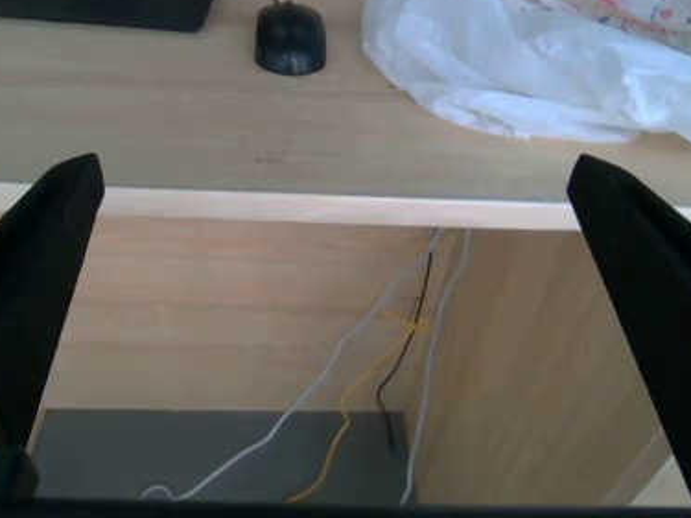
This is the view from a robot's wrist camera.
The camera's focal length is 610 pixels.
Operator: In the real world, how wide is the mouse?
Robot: about 4.7 cm
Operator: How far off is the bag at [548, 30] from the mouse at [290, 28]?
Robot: about 16.7 cm
